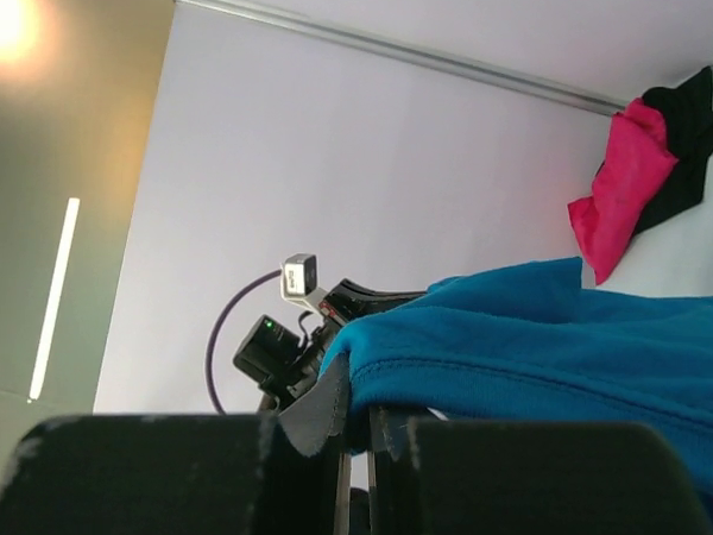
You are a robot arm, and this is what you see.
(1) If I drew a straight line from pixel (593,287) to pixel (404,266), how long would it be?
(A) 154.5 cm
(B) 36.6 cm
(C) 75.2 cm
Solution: B
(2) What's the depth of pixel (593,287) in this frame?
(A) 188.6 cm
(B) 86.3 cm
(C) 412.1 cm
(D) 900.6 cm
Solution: B
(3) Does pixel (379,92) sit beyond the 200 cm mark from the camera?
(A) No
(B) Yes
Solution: A
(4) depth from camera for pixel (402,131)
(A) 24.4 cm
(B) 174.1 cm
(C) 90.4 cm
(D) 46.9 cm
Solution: C
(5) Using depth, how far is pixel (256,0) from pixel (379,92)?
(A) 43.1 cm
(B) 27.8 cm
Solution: B
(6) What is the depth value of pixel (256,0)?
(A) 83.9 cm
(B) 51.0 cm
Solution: A
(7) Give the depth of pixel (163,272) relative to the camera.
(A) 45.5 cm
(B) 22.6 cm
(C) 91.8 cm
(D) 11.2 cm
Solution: C
